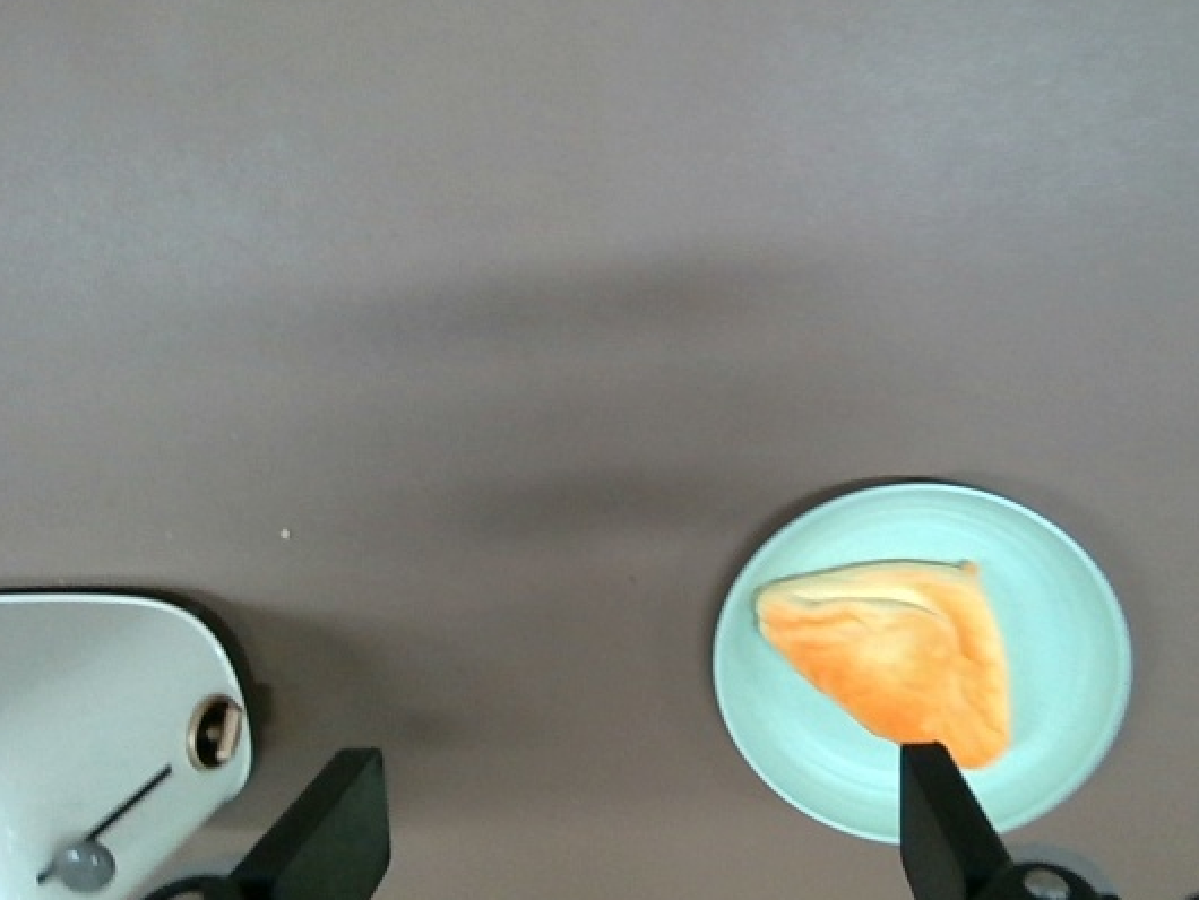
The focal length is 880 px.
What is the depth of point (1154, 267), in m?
0.387
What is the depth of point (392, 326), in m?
0.437
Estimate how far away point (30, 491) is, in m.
0.489
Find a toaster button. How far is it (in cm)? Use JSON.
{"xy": [75, 867], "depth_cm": 36.7}
